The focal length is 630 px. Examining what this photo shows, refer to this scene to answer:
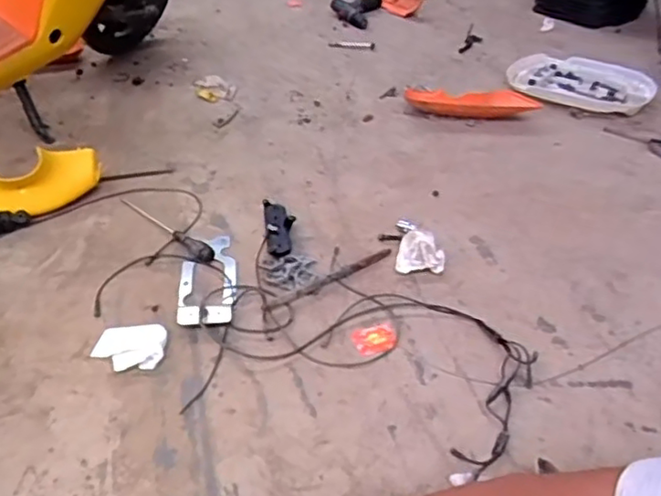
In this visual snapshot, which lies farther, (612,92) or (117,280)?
(612,92)

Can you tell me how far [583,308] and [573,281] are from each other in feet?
0.215

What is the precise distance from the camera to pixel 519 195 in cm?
136.5

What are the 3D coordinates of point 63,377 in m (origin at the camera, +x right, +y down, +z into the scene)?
(-0.413, 0.200, 0.943)

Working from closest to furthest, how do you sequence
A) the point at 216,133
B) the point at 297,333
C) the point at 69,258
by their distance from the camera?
1. the point at 297,333
2. the point at 69,258
3. the point at 216,133

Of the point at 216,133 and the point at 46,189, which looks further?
the point at 216,133

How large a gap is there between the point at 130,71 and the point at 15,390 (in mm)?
1136

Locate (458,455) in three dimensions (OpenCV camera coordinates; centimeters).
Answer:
(17.2, 28.1, 87.9)

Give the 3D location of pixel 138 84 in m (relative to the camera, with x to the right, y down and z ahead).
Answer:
(-0.546, -0.464, 1.722)

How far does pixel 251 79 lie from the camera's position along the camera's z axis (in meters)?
1.790

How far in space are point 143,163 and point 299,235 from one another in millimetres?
463

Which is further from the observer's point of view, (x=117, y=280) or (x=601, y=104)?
(x=601, y=104)

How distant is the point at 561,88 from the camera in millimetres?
1742

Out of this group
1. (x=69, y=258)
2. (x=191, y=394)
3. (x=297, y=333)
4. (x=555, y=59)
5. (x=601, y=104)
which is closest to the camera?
(x=191, y=394)

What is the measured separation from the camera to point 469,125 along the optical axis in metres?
1.617

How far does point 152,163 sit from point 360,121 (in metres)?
0.533

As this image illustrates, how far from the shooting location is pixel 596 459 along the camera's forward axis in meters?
0.905

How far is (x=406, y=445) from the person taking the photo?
2.922ft

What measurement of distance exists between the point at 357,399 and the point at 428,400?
0.104m

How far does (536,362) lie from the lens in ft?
3.291

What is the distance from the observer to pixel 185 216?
125.8 cm

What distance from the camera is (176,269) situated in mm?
1128

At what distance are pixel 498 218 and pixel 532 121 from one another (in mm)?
450
